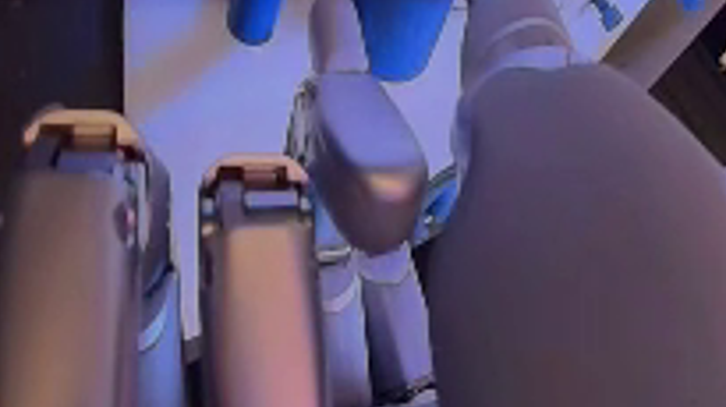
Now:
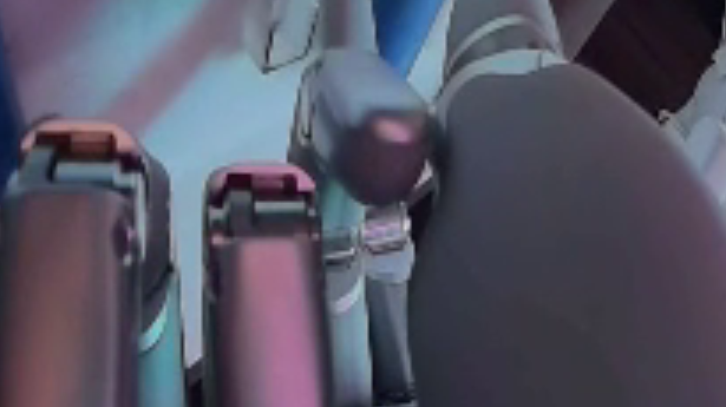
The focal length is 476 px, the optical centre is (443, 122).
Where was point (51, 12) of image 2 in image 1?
out of view
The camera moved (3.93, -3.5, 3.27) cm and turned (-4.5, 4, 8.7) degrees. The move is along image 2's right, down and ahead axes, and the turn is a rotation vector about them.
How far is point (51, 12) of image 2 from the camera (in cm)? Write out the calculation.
In image 1: out of view, so can't triangulate
Estimated depth ≈ 8.4 cm
